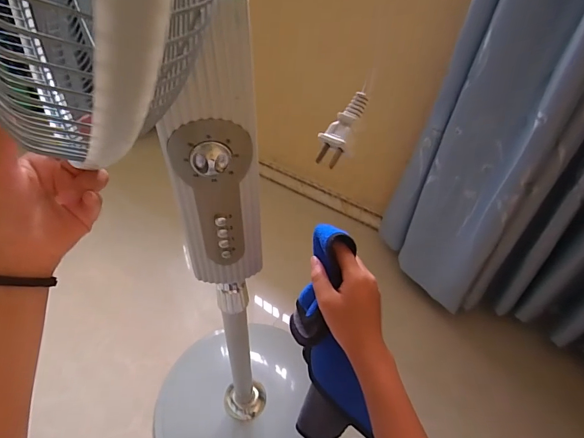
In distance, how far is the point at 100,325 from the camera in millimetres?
994

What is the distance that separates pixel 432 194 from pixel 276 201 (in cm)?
69.3

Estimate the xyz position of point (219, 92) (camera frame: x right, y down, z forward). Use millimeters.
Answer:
(-65, -114, 329)

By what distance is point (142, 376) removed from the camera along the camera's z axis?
0.889 meters

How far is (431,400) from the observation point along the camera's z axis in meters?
1.051

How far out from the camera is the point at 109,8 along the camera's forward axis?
0.298 ft

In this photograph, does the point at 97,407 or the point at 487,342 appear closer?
the point at 97,407

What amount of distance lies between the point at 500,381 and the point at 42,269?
1049 mm

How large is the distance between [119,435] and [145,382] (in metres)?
0.120

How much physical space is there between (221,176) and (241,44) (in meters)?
0.128

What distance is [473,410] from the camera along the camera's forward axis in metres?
0.940

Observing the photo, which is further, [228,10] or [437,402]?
[437,402]

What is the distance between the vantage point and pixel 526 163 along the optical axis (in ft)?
2.458

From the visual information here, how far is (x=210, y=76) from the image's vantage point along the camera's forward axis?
0.319m

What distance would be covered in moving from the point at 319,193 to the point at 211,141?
3.537 feet

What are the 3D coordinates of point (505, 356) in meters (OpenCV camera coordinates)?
(0.547, 0.353, 0.962)

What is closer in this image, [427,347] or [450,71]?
[450,71]

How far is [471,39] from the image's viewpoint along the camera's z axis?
2.645ft

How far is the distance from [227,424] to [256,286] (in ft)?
2.585

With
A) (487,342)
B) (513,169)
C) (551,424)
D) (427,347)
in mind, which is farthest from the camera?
(427,347)

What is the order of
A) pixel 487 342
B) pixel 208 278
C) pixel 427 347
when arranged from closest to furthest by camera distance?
pixel 208 278 < pixel 487 342 < pixel 427 347

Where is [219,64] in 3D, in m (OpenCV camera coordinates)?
(-0.063, -0.133, 0.316)

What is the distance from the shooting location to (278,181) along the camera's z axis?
4.891 ft
